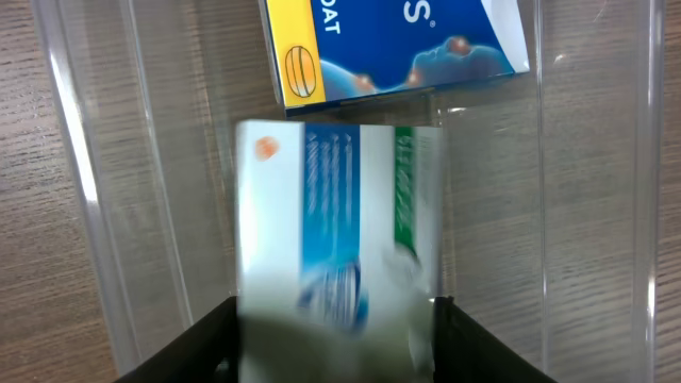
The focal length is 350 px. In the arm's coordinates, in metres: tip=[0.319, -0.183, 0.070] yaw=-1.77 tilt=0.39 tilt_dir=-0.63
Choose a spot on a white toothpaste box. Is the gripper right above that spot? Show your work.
White toothpaste box: at (338, 202)
Spot straight below the gripper: (337, 314)
Offset right in the picture ≈ -0.002 m
Offset up in the picture ≈ 0.033 m
Picture right, in the arm's axes = (cos(yaw), sin(yaw)) = (cos(-1.77), sin(-1.77)) = (-0.198, -0.980)
Picture up, in the arm's axes = (-sin(yaw), cos(yaw)) = (0.980, -0.198)
Move = offset right × picture right + offset up × picture up = -0.002 × (-0.198, -0.980) + 0.033 × (0.980, -0.198) = (0.033, -0.005) m
Target = tip + move = (0.319, -0.183) + (0.033, -0.005) = (0.352, -0.188) m
Length of the move = √(0.033² + (-0.005)²) = 0.033 m
Lined up (within 0.02 m)? 0.033 ≥ 0.02, so no
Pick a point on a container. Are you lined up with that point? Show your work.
Container: at (156, 62)
Spot straight below the gripper: (337, 314)
Offset right in the picture ≈ -0.069 m
Offset up in the picture ≈ 0.085 m
Picture right, in the arm's axes = (cos(yaw), sin(yaw)) = (cos(-1.77), sin(-1.77)) = (-0.198, -0.980)
Picture up, in the arm's axes = (-sin(yaw), cos(yaw)) = (0.980, -0.198)
Move = offset right × picture right + offset up × picture up = -0.069 × (-0.198, -0.980) + 0.085 × (0.980, -0.198) = (0.097, 0.051) m
Target = tip + move = (0.319, -0.183) + (0.097, 0.051) = (0.416, -0.132) m
Length of the move = √(0.097² + 0.051²) = 0.110 m
Lined up (within 0.02 m)? 0.110 ≥ 0.02, so no
